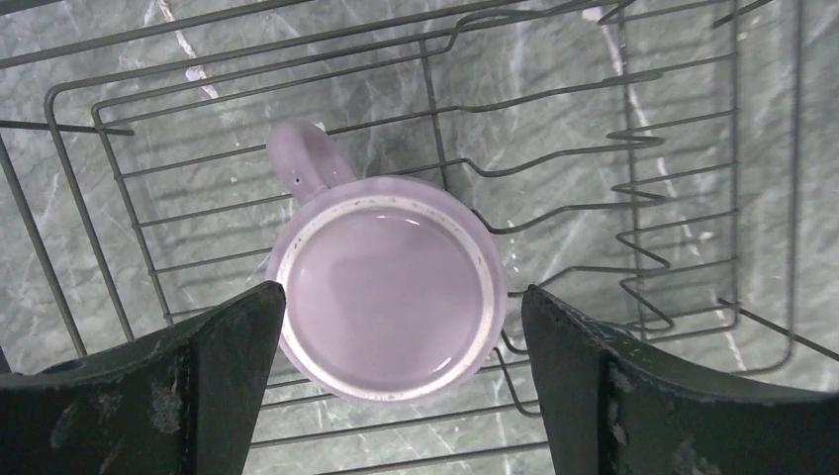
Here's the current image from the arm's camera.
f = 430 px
Under 0.05 meters from my fingertips to the lilac mug at (386, 264)? (yes/no) Yes.
